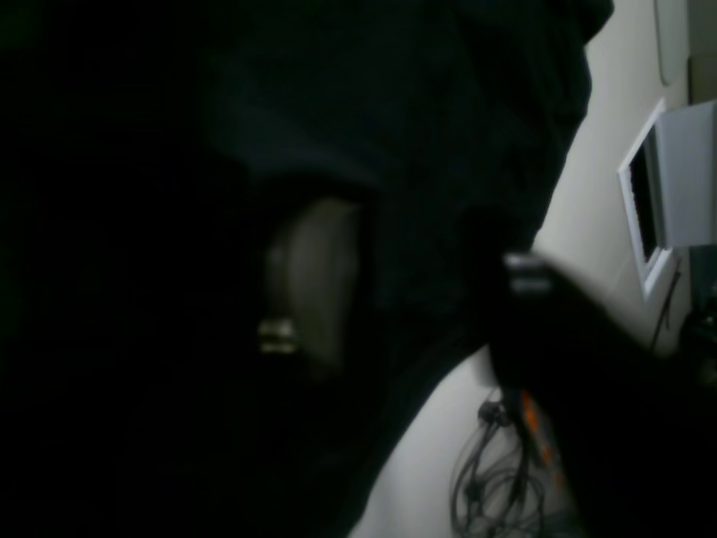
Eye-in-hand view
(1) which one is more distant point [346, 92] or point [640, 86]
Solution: Point [640, 86] is further away.
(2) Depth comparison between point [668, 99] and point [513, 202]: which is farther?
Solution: Point [668, 99] is more distant.
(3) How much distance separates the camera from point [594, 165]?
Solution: I'd estimate 308 mm.
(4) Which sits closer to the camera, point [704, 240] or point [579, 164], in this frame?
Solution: Point [579, 164] is closer.
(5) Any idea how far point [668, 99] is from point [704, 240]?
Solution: Roughly 163 mm in a straight line.
